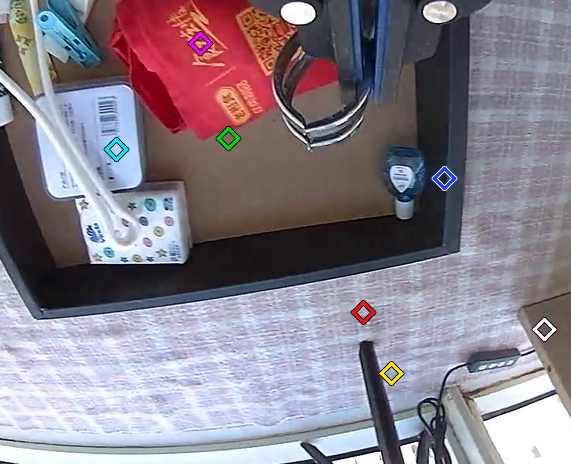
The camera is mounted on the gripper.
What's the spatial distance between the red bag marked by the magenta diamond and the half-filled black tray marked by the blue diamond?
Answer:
That's roughly 16cm.
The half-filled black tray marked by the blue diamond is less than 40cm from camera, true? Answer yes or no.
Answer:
yes
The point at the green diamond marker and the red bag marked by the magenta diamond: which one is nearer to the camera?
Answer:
I'd say the red bag marked by the magenta diamond.
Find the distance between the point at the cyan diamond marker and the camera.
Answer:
23cm.
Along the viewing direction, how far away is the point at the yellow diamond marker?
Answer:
41cm from the camera.
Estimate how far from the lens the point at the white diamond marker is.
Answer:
36cm, roughly.
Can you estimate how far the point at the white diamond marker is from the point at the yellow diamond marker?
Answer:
Straight line: 17cm.
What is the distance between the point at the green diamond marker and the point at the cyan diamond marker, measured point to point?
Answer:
That's roughly 7cm.
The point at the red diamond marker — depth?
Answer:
It's about 36cm away.
